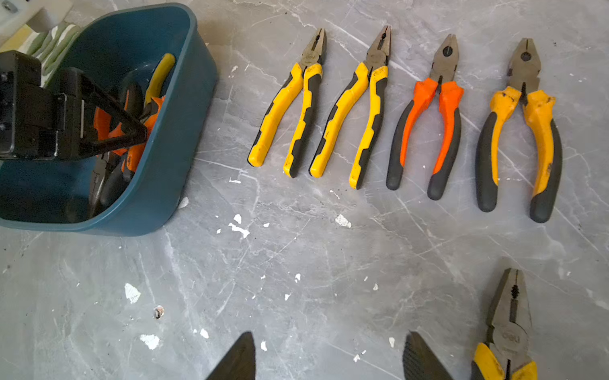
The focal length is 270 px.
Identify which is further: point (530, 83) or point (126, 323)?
point (126, 323)

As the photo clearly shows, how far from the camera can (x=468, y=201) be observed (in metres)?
0.22

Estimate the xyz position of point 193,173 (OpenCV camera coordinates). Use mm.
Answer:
(-117, -16, 299)

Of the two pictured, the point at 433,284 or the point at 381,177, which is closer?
the point at 433,284

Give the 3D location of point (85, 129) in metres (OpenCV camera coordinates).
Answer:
(-0.163, -0.042, 0.215)

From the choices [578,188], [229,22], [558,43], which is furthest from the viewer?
[229,22]

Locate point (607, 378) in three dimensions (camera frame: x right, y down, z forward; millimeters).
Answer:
(192, 112, 156)

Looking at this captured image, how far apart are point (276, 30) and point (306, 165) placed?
7.62 inches

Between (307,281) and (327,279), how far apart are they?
17mm

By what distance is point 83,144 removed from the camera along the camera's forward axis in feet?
0.71

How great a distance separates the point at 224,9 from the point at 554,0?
15.79 inches

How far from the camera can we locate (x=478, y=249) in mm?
202

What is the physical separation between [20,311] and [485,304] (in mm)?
424

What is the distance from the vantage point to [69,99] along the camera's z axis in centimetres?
20.2

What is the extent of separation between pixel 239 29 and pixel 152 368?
14.55 inches

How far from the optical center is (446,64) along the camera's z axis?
0.25m

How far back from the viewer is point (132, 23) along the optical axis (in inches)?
13.19

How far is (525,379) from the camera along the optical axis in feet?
0.51

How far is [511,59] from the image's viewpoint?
0.24 metres

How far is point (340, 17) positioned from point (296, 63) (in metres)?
0.10

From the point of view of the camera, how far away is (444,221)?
0.707 feet

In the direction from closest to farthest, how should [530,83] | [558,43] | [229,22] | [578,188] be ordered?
[578,188]
[530,83]
[558,43]
[229,22]
